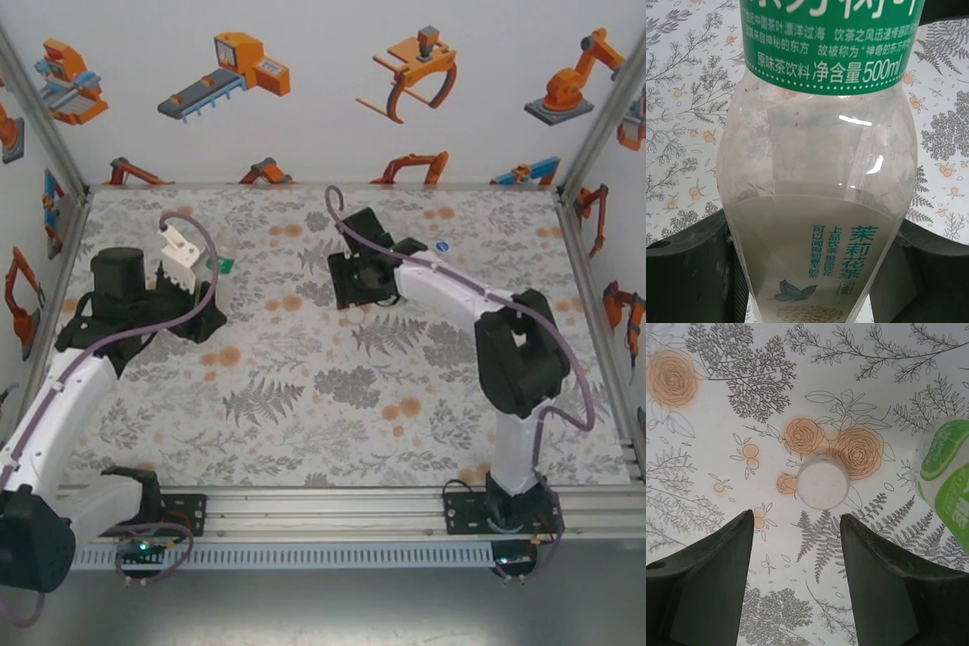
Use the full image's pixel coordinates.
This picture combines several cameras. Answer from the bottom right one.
- How far sideways must you move the gripper to be aligned with the bright green label at [963, 491]? A rough figure will do. Spell it out.
- seven centimetres to the right
- Is the small round whitish cap at [822, 485] positioned less than 2 centimetres from the arm's fingertips? Yes or no?
- no
- At what distance from the camera does the bright green label at [963, 491] appear? A rough figure will do. Spell it out.
- twelve centimetres
